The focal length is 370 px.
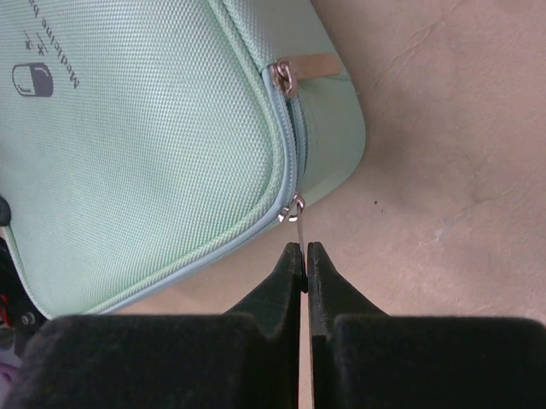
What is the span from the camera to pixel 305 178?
15.1 centimetres

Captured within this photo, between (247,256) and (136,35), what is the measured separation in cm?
16.0

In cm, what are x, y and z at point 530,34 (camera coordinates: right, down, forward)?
(12.0, -8.0, 16.1)

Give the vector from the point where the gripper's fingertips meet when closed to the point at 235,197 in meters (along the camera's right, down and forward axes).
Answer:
(-0.028, -0.021, 0.003)

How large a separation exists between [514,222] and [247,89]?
0.150 m

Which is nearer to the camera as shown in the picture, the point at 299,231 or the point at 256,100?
the point at 256,100

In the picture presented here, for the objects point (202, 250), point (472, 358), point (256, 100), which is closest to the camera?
point (472, 358)

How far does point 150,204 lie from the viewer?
0.591ft

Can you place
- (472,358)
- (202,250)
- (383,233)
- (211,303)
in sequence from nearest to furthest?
(472,358) < (202,250) < (383,233) < (211,303)

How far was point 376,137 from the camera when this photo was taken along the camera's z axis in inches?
8.16

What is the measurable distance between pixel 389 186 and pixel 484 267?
0.069 metres

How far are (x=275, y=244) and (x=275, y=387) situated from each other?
0.202 m

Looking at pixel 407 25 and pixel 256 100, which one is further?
pixel 407 25

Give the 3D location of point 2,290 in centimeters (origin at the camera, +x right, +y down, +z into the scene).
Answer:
(-29.6, 9.5, 43.4)

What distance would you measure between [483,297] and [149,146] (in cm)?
19.0

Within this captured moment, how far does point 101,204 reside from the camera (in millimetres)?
201

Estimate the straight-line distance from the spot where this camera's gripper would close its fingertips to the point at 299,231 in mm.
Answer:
94

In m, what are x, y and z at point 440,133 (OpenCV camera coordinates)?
(0.089, -0.038, 0.190)

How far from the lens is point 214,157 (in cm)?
15.3

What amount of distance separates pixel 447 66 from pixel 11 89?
9.36 inches

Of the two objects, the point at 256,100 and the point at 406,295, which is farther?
the point at 406,295

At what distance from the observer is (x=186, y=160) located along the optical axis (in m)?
0.161

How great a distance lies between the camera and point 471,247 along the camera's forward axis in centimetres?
19.3

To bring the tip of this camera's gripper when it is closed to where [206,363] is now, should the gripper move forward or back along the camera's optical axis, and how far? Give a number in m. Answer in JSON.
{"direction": "back", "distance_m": 0.117}

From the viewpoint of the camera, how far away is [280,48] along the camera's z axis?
139 millimetres

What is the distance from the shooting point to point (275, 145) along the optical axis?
0.139 meters

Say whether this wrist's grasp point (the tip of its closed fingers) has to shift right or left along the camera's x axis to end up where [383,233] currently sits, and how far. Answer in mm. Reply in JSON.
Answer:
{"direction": "right", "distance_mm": 53}
